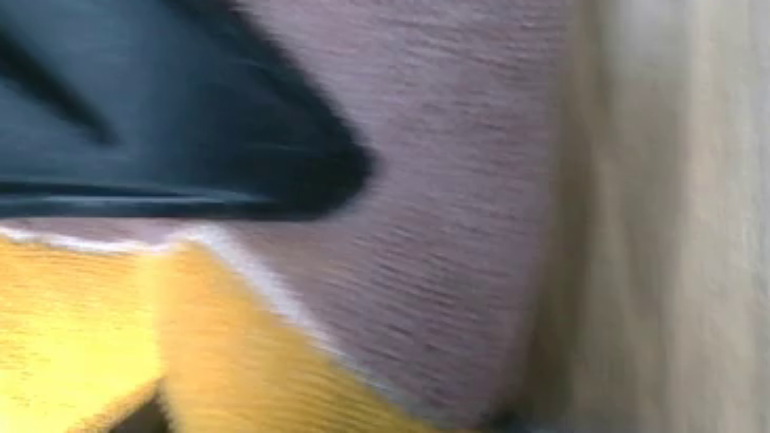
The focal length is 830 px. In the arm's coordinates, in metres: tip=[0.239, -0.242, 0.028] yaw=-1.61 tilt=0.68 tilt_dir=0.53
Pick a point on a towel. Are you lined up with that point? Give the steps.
Towel: at (439, 104)
Spot straight below the gripper: (328, 395)
Error right in the picture ~ 0.024 m
Error up in the picture ~ 0.053 m
Picture right, in the arm's axes = (cos(yaw), sin(yaw)) = (cos(-1.61), sin(-1.61)) = (-0.039, -0.999)
Picture up, in the arm's axes = (-sin(yaw), cos(yaw)) = (0.999, -0.039)
Move = error right * picture right + error up * picture up = 0.024 * (-0.039, -0.999) + 0.053 * (0.999, -0.039) = (0.052, -0.026) m
Goal = tip + move = (0.239, -0.242) + (0.052, -0.026) = (0.291, -0.268) m
Length of the move = sqrt(0.052**2 + (-0.026)**2) = 0.058 m
Lined up (within 0.02 m)? 0.058 >= 0.02, so no
